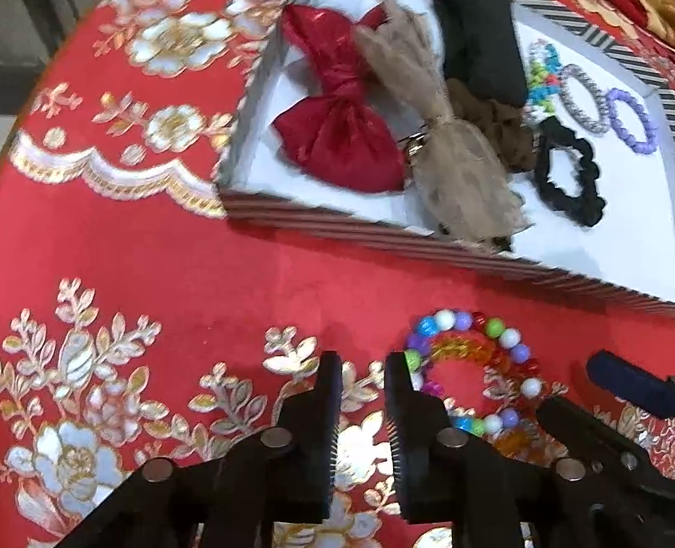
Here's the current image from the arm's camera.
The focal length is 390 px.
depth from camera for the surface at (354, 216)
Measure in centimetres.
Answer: 13.8 centimetres
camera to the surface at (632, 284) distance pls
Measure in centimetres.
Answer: 20.4 centimetres
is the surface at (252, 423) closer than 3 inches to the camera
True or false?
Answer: false
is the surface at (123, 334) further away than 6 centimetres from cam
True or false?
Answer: true
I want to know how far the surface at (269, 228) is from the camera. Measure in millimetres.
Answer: 171 millimetres
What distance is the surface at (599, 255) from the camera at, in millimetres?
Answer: 201 millimetres
